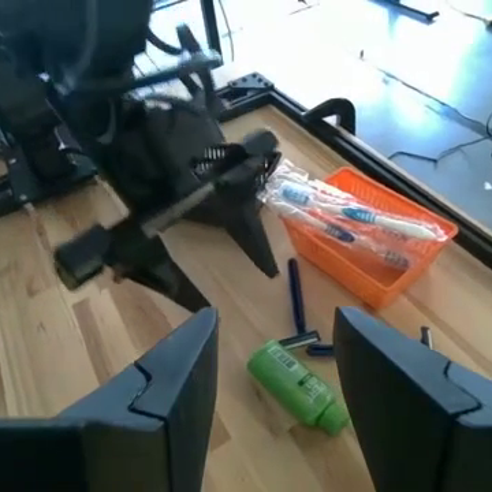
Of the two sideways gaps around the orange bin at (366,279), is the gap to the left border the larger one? Yes.
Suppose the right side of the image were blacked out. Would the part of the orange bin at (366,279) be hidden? Yes.
